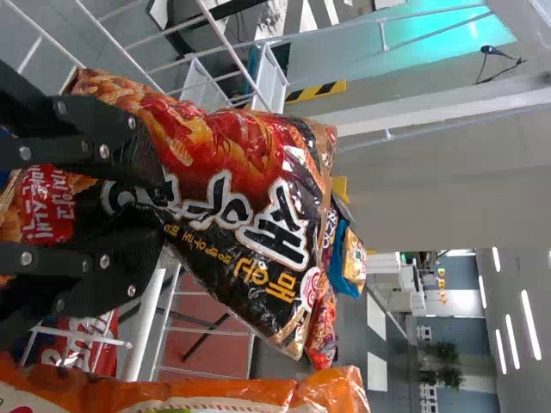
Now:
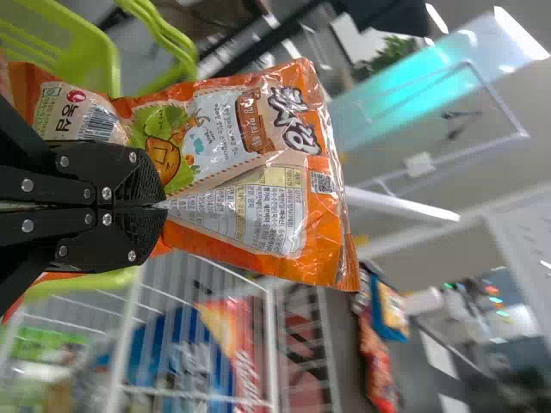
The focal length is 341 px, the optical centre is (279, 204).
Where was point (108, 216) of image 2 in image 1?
moved
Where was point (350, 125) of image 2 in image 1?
[362, 51]
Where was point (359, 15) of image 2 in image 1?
out of view
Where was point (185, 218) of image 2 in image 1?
moved
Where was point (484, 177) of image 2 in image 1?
[497, 141]
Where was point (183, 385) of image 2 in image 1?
out of view
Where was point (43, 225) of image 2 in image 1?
on the gripper
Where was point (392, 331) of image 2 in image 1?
[347, 284]
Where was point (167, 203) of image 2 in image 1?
moved
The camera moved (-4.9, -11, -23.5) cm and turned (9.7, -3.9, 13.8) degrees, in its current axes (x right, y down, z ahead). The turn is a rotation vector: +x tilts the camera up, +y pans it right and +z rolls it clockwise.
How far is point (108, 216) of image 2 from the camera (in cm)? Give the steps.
Match in image 1: it moved, so can't triangulate
Depth ≈ 12.9 cm
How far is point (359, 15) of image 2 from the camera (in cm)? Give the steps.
Match in image 1: out of view, so can't triangulate
Depth ≈ 160.7 cm
